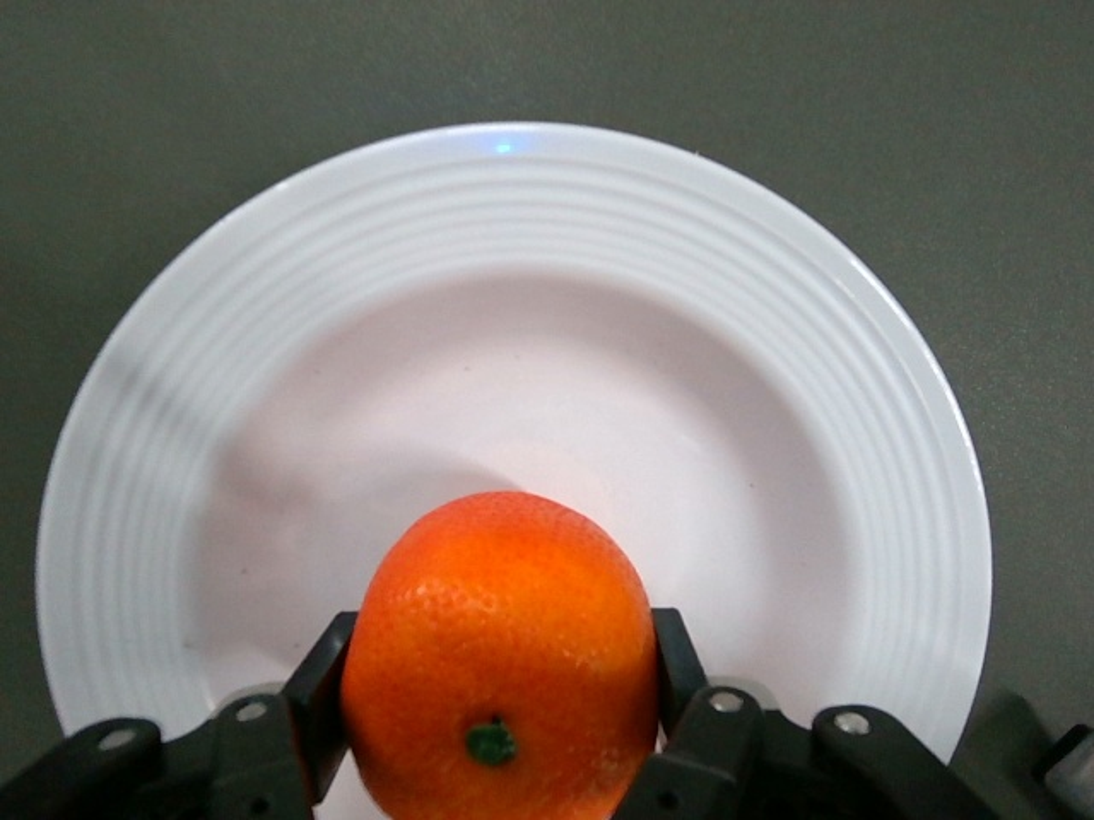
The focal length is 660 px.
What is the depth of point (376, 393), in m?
0.166
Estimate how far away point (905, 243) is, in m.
0.178
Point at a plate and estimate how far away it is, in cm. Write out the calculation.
Location: (821, 323)
Edges: (68, 421), (973, 449)
Span in the image = √((973 - 68)² + (449 - 421)²) = 905 px
Real span ≈ 20.0 cm
Depth = focal length × real span / span in the image = 660 × 20.0 / 905 = 14.6 cm
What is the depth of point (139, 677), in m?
0.151
